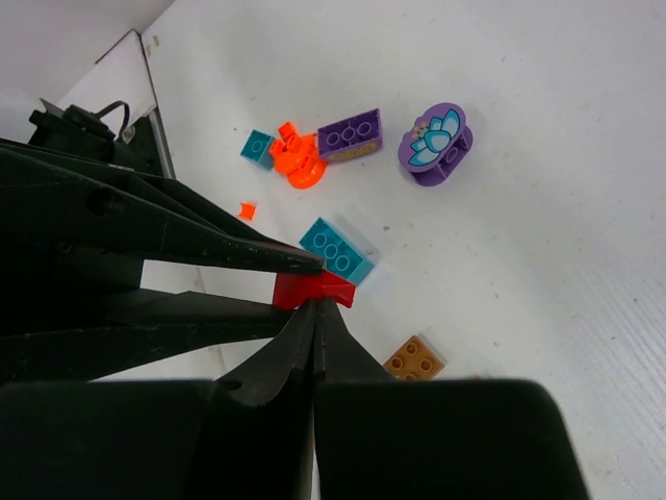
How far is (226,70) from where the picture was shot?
52.2 cm

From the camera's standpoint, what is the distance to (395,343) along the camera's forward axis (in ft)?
1.080

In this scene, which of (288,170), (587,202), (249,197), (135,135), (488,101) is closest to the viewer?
(587,202)

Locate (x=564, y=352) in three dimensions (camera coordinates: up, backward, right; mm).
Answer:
(-66, -272, 153)

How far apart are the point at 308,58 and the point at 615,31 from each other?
0.288 m

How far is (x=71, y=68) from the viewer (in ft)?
2.218

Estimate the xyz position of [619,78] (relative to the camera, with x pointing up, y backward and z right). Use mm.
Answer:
(128, -298, 208)

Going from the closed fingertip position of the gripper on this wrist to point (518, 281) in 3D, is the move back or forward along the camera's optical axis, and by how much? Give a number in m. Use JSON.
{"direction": "forward", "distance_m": 0.148}

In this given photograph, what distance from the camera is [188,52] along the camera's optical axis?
22.60 inches

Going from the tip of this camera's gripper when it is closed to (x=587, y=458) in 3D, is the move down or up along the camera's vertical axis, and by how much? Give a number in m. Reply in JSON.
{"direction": "down", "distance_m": 0.109}

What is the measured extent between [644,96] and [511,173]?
10.0 cm

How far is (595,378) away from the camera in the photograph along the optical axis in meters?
0.261

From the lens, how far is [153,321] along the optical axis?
0.131 m

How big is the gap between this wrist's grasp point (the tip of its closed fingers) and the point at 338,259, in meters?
0.201

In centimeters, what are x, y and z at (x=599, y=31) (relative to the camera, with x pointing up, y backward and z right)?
(17.0, -31.3, 20.4)

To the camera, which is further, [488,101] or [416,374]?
[488,101]

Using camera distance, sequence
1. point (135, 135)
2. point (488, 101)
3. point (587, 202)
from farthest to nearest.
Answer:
point (135, 135)
point (488, 101)
point (587, 202)

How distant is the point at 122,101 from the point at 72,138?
0.716ft

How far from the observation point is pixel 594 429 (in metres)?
0.254

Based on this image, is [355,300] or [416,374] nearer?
[416,374]

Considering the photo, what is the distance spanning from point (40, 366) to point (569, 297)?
0.294 metres

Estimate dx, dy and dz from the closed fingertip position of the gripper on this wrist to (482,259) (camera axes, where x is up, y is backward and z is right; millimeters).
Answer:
(14, -164, 117)

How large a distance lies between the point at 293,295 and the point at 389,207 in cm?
21.6

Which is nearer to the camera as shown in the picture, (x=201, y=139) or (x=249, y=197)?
(x=249, y=197)

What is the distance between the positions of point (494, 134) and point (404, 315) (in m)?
0.164

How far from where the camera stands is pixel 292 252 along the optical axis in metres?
0.154

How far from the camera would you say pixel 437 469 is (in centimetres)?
2.9
